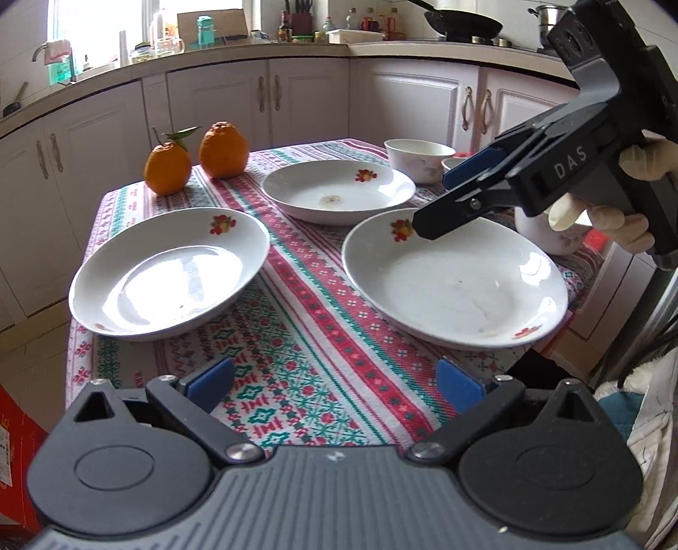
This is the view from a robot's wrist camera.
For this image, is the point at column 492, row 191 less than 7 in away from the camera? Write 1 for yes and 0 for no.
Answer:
1
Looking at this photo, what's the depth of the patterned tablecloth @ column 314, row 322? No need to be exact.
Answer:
~9 in
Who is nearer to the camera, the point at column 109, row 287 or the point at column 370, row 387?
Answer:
the point at column 370, row 387
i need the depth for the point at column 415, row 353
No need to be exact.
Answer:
~8 in
